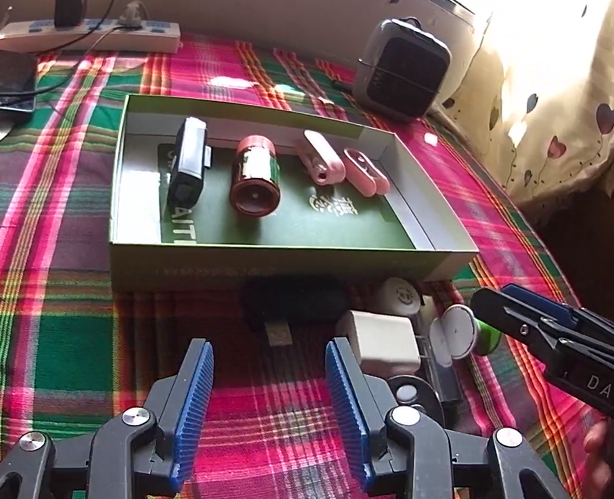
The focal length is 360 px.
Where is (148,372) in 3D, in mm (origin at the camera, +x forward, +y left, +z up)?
(138, 68, -54)

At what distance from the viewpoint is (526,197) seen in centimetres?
62.0

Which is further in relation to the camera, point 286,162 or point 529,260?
point 529,260

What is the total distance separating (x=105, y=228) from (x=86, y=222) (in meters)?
0.01

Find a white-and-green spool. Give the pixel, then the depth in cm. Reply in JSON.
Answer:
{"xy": [464, 332], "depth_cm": 19.7}

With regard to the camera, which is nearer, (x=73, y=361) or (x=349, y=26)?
(x=73, y=361)

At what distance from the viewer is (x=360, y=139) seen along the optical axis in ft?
1.03

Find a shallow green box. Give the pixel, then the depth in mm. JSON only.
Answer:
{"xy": [291, 257], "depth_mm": 173}

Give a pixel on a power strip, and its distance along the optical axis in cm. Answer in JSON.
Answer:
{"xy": [105, 40], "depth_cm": 32.7}

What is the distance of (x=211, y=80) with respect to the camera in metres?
0.35

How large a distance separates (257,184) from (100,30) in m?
0.34

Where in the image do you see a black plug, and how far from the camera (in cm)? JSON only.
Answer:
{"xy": [297, 303], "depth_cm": 17.8}

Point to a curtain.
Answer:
(603,66)

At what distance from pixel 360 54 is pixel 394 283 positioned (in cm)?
54.2

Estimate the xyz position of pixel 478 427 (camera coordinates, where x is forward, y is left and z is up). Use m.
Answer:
(0.182, -0.109, -0.107)

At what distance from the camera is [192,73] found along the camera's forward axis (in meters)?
0.35

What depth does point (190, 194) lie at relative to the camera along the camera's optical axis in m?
0.20

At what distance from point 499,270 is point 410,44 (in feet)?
0.97

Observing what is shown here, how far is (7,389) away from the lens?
102 mm

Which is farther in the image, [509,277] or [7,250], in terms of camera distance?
[509,277]

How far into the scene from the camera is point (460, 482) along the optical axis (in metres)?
0.07

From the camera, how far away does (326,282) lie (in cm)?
19.3
